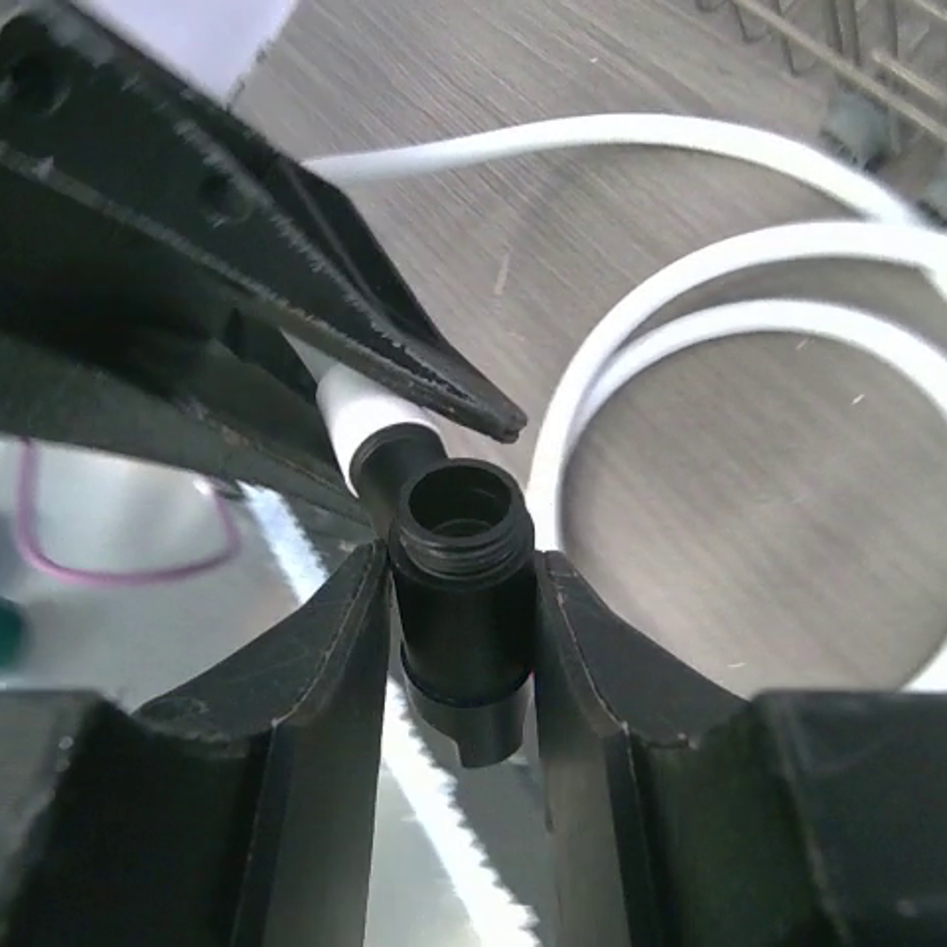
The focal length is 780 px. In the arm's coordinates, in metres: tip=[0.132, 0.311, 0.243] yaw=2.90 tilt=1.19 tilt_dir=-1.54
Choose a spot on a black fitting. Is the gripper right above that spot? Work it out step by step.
Black fitting: pixel (460, 541)
Spot straight below the gripper: (761, 614)
Gap right in the image ≈ 0.022 m (measured in the arm's xy plane; from this camera angle, the point appears left of the landing spot)
Gap up in the image ≈ -0.001 m
Image right, in the arm's axes = (cos(yaw), sin(yaw)) = (cos(2.90), sin(2.90)) = (-0.971, 0.239)
Image up, in the arm's axes = (-sin(yaw), cos(yaw)) = (-0.239, -0.971)
Move = gap right × image right + gap up × image up = 0.022 × (-0.971, 0.239) + (-0.001) × (-0.239, -0.971) = (-0.021, 0.006) m
New position = tip + move = (0.132, 0.311) + (-0.021, 0.006) = (0.111, 0.317) m
Length of the move = √((-0.021)² + 0.006²) = 0.022 m
Lined up (within 0.02 m)? 0.022 ≥ 0.02, so no
